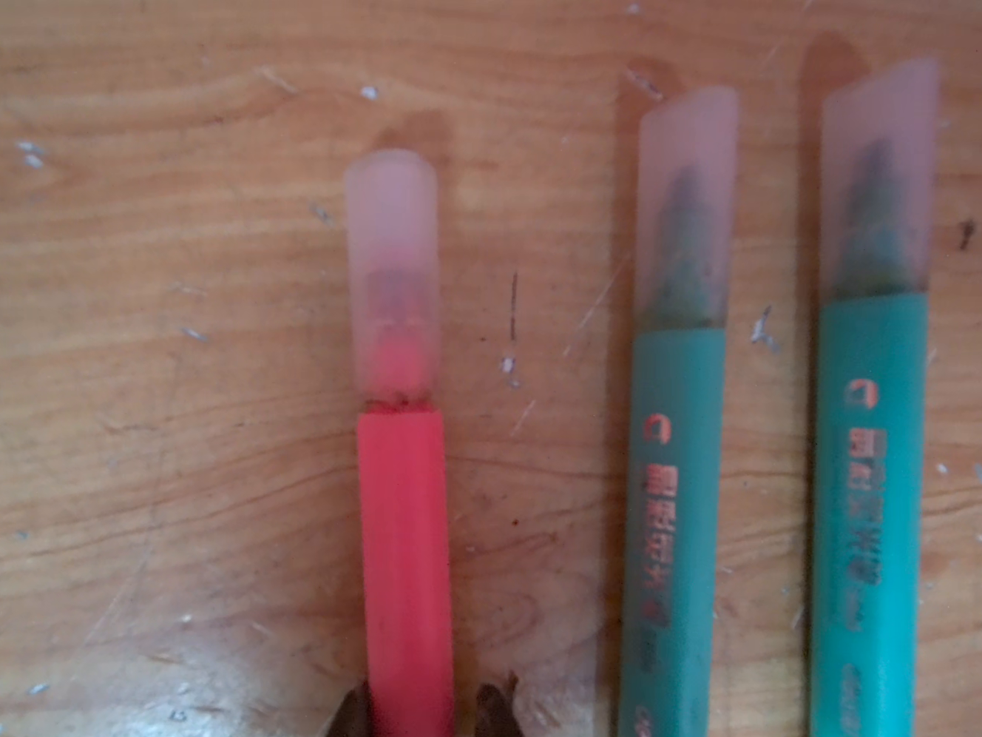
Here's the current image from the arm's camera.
Relative to the red pen at (406, 553), is the cap at (393, 261) up or down in the image?
Answer: Up.
Will the fingertips go beyond the cap at (393, 261) if the gripper is pushed forward 2 cm?
Answer: No.
